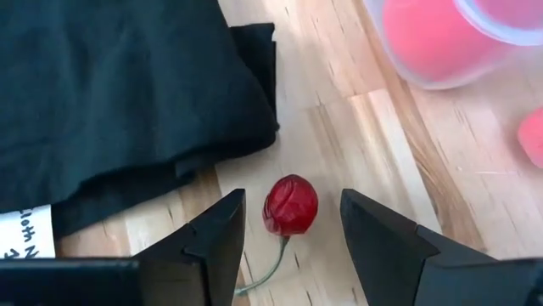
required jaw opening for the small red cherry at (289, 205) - 0.02 m
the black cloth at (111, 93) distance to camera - 0.11 m
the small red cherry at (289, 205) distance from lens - 0.11 m
